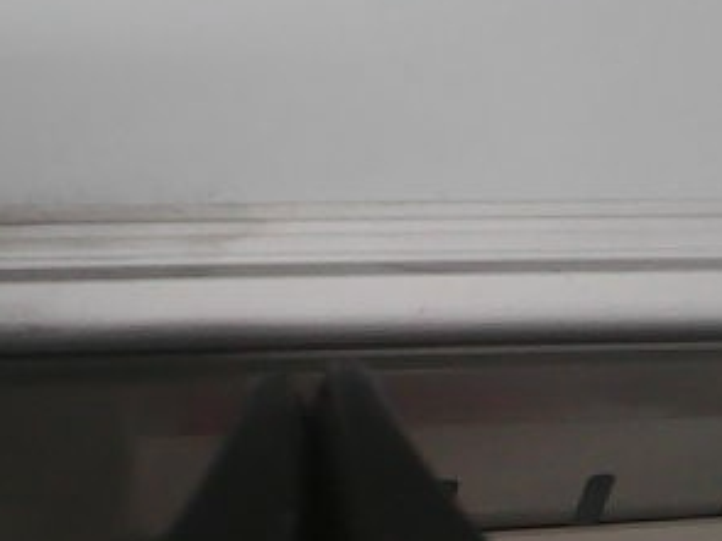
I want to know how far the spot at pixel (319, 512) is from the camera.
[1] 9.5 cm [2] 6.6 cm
[1] 9.5 cm
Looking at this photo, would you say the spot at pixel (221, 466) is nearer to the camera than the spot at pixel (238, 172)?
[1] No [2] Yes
[2] Yes
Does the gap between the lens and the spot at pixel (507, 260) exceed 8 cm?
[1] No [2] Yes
[2] Yes
